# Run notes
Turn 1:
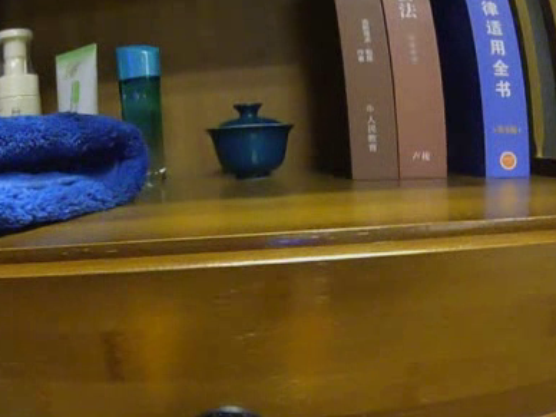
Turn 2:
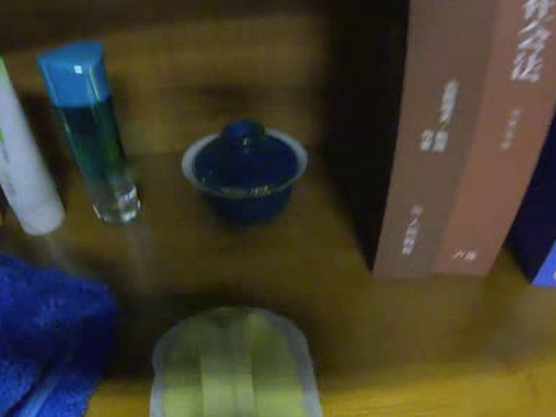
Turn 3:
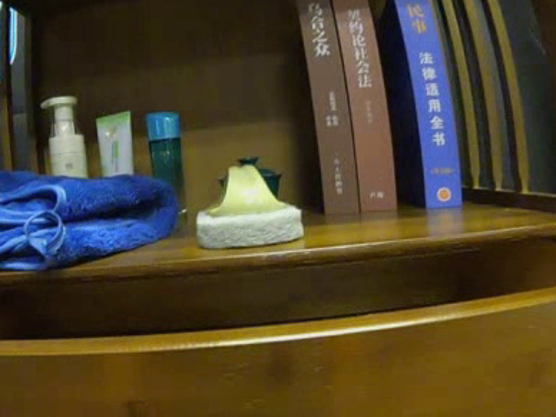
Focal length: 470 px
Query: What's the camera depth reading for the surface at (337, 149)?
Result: Roughly 45.6 centimeters
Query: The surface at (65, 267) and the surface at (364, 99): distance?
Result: Roughly 33.1 centimeters
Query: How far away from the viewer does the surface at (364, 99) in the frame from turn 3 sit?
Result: Roughly 45.3 centimeters
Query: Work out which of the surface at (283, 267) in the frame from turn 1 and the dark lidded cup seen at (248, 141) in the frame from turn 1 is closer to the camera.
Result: The surface at (283, 267) in the frame from turn 1
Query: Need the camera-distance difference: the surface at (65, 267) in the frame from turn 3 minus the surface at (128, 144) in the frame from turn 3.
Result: Roughly -23.5 centimeters
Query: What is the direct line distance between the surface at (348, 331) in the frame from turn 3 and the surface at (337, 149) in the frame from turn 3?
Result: Roughly 32.8 centimeters
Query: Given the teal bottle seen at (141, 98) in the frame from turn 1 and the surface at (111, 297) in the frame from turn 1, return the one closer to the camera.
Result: The surface at (111, 297) in the frame from turn 1
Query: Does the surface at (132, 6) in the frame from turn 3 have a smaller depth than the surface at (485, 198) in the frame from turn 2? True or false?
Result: False
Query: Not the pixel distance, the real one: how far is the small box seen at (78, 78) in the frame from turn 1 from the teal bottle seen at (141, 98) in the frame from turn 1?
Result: Roughly 6.4 centimeters
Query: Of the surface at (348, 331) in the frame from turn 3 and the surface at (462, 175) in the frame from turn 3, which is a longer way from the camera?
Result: The surface at (462, 175) in the frame from turn 3
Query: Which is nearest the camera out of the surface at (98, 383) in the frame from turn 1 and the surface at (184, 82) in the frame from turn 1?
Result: The surface at (98, 383) in the frame from turn 1
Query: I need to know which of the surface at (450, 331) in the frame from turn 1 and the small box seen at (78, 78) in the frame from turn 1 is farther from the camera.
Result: The small box seen at (78, 78) in the frame from turn 1
